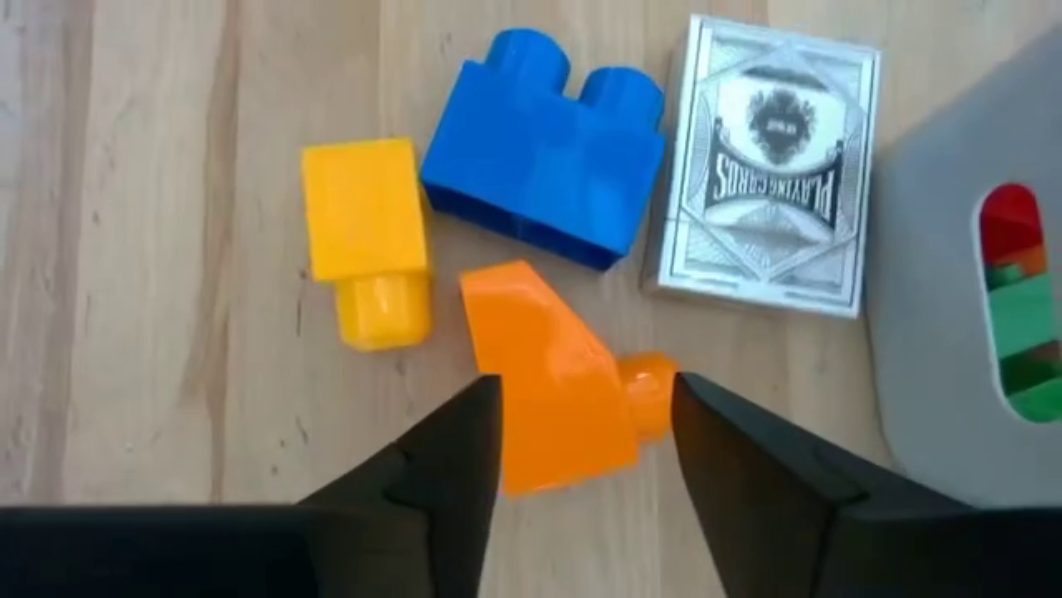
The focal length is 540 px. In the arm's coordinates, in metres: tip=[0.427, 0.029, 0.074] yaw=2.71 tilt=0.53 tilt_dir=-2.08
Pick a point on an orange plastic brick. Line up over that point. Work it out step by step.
Orange plastic brick: at (359, 175)
Spot straight below the gripper: (566, 394)
Offset right in the picture: about -0.057 m
Offset up in the picture: about 0.060 m
Picture right, in the arm's axes = (cos(yaw), sin(yaw)) = (cos(2.71), sin(2.71)) = (-0.908, 0.418)
Picture up, in the arm's axes = (-sin(yaw), cos(yaw)) = (-0.418, -0.908)
Move = offset right * picture right + offset up * picture up = -0.057 * (-0.908, 0.418) + 0.060 * (-0.418, -0.908) = (0.027, -0.078) m
Goal = tip + move = (0.427, 0.029) + (0.027, -0.078) = (0.454, -0.049) m
Length of the move = sqrt(0.027^2 + (-0.078)^2) = 0.083 m
Lined up before the move (within 0.02 m)? 0.083 >= 0.02, so no
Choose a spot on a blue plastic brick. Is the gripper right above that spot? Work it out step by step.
Blue plastic brick: at (540, 166)
Spot straight below the gripper: (566, 394)
Offset right in the picture: about -0.007 m
Offset up in the picture: about 0.063 m
Picture right, in the arm's axes = (cos(yaw), sin(yaw)) = (cos(2.71), sin(2.71)) = (-0.908, 0.418)
Picture up, in the arm's axes = (-sin(yaw), cos(yaw)) = (-0.418, -0.908)
Move = offset right * picture right + offset up * picture up = -0.007 * (-0.908, 0.418) + 0.063 * (-0.418, -0.908) = (-0.020, -0.060) m
Goal = tip + move = (0.427, 0.029) + (-0.020, -0.060) = (0.407, -0.031) m
Length of the move = sqrt((-0.020)^2 + (-0.060)^2) = 0.063 m
Lined up (within 0.02 m)? 0.063 >= 0.02, so no
